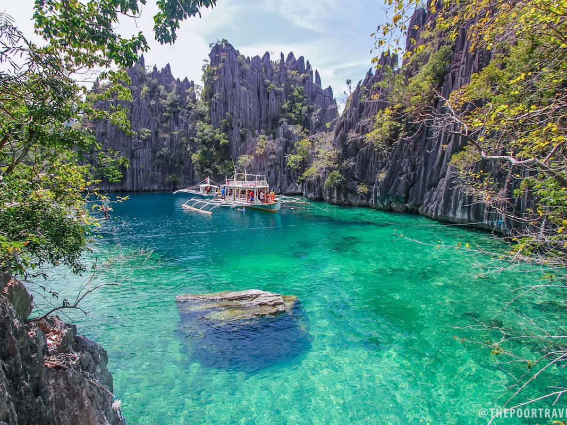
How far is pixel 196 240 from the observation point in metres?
19.6

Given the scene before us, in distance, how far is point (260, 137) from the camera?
5559 cm

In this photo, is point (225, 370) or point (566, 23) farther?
point (225, 370)

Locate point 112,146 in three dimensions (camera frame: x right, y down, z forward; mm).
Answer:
(-34251, -13273, 59511)

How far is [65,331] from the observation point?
398cm

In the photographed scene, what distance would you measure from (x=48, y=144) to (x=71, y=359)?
136 inches

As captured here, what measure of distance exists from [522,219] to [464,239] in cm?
1343

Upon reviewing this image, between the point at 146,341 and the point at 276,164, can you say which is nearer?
the point at 146,341

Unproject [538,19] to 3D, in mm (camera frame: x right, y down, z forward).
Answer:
(3624, -2739, 4321)

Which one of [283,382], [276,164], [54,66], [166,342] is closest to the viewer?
[54,66]

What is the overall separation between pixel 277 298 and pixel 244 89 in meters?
57.8

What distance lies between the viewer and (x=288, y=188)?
53.1 meters

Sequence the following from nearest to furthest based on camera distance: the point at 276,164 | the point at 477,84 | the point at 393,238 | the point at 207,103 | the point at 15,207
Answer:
the point at 15,207
the point at 477,84
the point at 393,238
the point at 276,164
the point at 207,103

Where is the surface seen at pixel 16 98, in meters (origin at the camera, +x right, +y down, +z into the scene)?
(-3.94, -1.69, 4.36)

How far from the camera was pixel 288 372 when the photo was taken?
6.79m

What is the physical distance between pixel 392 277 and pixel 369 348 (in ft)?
17.6

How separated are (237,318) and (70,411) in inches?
230

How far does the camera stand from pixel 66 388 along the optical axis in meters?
3.34

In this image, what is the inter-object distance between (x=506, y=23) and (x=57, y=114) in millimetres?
10053

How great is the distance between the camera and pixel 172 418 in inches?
214

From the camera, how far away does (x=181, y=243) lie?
18.9m

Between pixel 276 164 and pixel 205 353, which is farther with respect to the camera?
pixel 276 164

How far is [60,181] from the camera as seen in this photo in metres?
6.21
